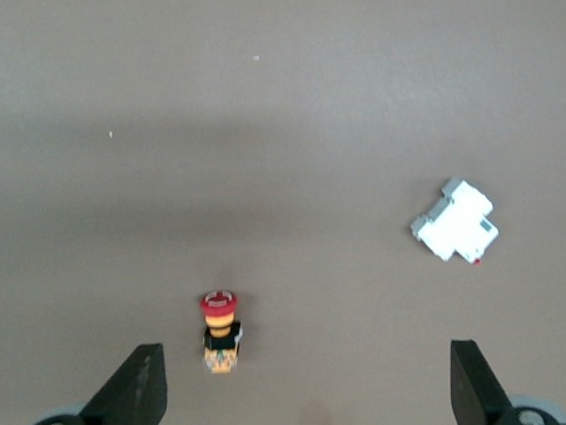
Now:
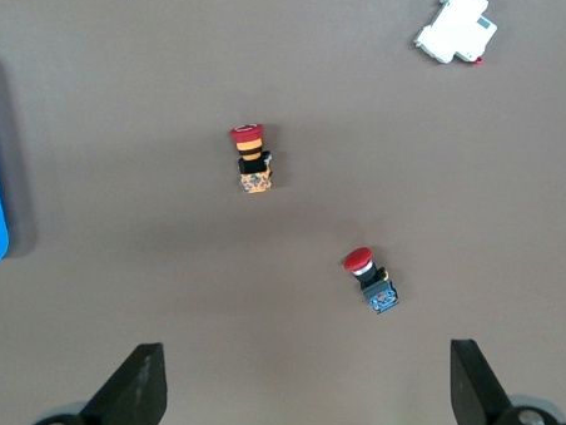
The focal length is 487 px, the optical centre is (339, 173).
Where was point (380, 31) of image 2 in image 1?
[376, 213]
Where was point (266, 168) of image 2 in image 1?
[234, 346]
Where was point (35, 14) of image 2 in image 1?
out of view
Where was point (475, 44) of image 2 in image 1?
[475, 246]
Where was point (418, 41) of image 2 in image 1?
[417, 234]
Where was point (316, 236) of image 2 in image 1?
[278, 417]
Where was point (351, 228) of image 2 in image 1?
[317, 412]
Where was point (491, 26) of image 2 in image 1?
[493, 230]
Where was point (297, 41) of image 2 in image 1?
[288, 212]
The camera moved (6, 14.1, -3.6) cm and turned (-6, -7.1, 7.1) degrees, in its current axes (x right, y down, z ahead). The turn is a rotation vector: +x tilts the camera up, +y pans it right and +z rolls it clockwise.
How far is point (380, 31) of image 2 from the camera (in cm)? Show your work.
In image 1: (376, 213)
Lens distortion: small
Without the rotation = (376, 213) rotated by (6, 7.1, -7.1) degrees = (439, 153)
Parallax in y = 153 - 31 = 122 px
Pixels from centre = 153 - 173 = -20 px
Depth = (focal length * move down - pixels from centre * move ahead) / parallax = (487 * 14.1 - (-20) * (-3.6)) / 122 = (6866.7 - 72) / 122 = 6794.7 / 122 = 55.7 cm
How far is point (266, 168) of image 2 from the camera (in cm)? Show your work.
In image 1: (234, 346)
Lens distortion: small
Without the rotation = (234, 346) rotated by (6, 7.1, -7.1) degrees = (316, 296)
Parallax in y = 296 - 168 = 128 px
Pixels from centre = 296 - 173 = 123 px
Depth = (focal length * move down - pixels from centre * move ahead) / parallax = (487 * 14.1 - 123 * (-3.6)) / 128 = (6866.7 - (-442.8)) / 128 = 7309.5 / 128 = 57.1 cm
